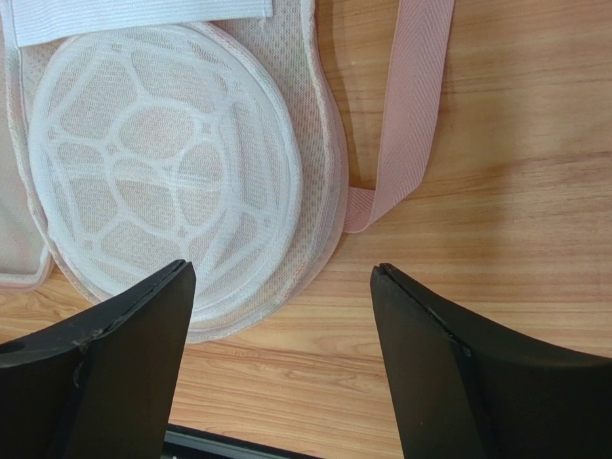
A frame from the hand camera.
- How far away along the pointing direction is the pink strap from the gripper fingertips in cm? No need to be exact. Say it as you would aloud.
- Six centimetres.
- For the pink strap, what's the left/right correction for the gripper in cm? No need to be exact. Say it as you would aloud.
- Right: five centimetres.
